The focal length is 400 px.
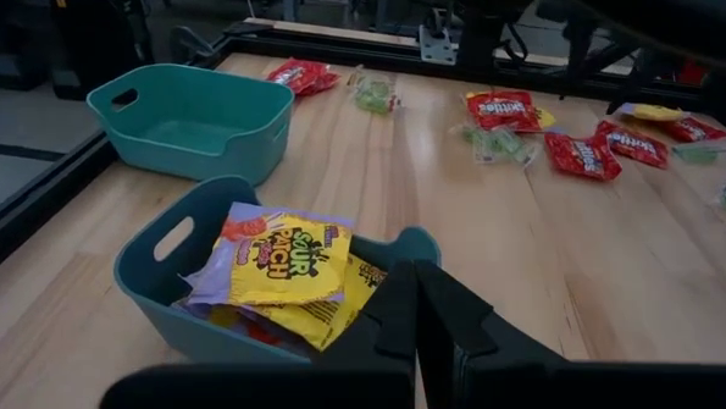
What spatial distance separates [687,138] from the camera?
494 mm

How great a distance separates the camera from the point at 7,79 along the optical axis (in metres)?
2.13

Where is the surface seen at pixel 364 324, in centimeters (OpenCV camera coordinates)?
(0.0, 2.1, 7.0)

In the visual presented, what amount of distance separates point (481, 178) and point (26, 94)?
8.646 feet

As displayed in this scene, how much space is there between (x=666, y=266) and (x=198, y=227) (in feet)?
1.17

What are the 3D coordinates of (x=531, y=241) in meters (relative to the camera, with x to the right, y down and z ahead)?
(0.139, 0.030, 0.323)

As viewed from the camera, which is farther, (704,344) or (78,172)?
(78,172)

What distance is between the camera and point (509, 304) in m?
0.27

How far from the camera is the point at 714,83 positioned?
1.901ft

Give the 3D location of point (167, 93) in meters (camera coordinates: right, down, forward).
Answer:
(-0.189, -0.107, 0.386)

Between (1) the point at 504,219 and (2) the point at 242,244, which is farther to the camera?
(1) the point at 504,219

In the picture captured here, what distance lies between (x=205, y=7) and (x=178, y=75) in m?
3.17

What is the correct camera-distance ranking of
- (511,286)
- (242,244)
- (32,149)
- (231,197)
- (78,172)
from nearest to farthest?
(242,244)
(231,197)
(511,286)
(78,172)
(32,149)

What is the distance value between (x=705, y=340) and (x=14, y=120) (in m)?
2.58

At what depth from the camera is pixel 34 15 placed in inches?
76.28

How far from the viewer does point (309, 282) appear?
197 millimetres

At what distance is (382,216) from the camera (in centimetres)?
33.0

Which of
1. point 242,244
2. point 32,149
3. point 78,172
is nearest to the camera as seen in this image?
point 242,244

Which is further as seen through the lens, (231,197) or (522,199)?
(522,199)

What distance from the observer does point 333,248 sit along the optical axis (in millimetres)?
216

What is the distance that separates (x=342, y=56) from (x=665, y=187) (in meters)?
0.44

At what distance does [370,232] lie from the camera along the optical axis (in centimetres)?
31.4

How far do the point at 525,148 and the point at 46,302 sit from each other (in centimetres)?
44.0
